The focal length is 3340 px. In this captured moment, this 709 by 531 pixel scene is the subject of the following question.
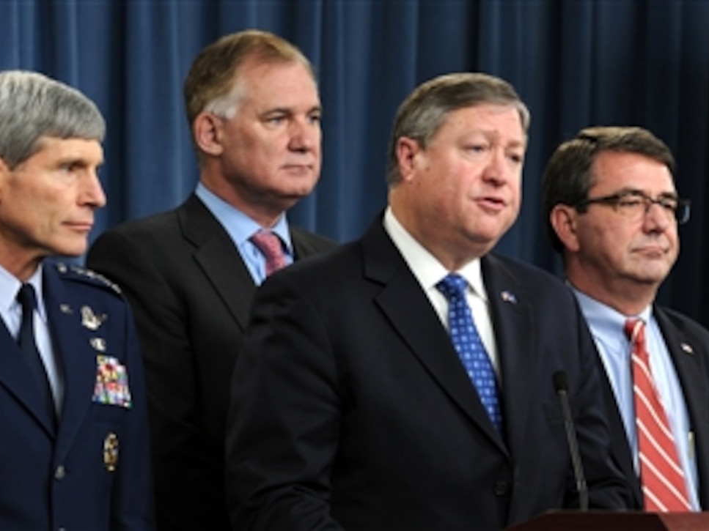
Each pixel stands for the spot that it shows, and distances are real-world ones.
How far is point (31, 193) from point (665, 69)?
5.45 m

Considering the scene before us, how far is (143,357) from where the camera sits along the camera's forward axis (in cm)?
654

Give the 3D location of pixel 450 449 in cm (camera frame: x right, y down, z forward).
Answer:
(17, 32, 581)

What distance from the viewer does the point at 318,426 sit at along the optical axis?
5.72m

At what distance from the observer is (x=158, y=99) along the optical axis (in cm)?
927

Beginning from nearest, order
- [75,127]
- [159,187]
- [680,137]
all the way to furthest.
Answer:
[75,127]
[159,187]
[680,137]

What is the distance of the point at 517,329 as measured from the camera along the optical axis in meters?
6.17

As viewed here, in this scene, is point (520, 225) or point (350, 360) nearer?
point (350, 360)

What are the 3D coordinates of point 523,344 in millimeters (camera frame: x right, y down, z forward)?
(310, 145, 6132)

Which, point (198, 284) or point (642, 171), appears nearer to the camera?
point (198, 284)

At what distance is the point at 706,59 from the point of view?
1086 centimetres

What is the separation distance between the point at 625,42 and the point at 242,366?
5052 millimetres

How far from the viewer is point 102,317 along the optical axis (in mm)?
5990

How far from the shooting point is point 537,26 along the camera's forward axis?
418 inches

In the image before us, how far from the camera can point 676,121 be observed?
10.8 metres

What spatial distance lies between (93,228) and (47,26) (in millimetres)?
568

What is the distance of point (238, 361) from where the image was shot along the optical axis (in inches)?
236

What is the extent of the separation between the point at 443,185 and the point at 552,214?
6.53 ft

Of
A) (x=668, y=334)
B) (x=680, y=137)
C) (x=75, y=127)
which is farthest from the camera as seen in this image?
(x=680, y=137)

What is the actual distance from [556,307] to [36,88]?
1.26 meters

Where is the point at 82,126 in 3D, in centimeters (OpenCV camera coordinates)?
(-47, -24, 577)

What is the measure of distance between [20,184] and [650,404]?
220cm

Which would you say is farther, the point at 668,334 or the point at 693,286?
the point at 693,286
